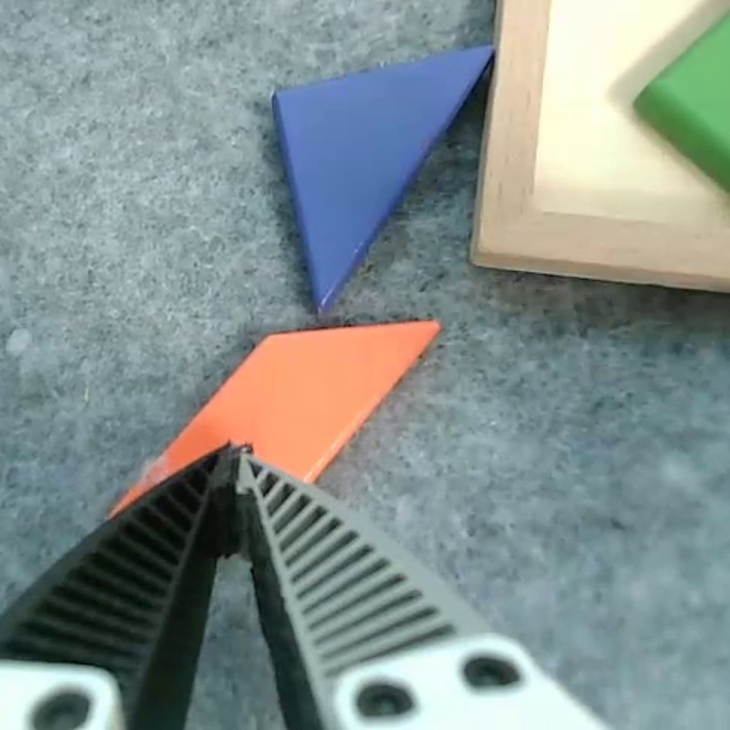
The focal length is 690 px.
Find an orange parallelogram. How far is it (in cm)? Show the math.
Pixel: (306, 396)
Edge pixels: (229, 378), (326, 465)
Span in pixels = √((326 − 229)² + (465 − 378)²) = 130 px
Actual span ≈ 2.5 cm
Depth = focal length × actual span / span in pixels = 690 × 2.5 / 130 = 13.3 cm
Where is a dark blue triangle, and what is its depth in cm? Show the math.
Pixel: (374, 145)
Edge pixels: (277, 93), (410, 181)
Span in pixels = √((410 − 277)² + (181 − 93)²) = 159 px
Actual span ≈ 3.3 cm
Depth = focal length × actual span / span in pixels = 690 × 3.3 / 159 = 14.3 cm
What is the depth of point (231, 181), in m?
0.150
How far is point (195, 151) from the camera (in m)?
0.152
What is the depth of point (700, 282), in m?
0.130
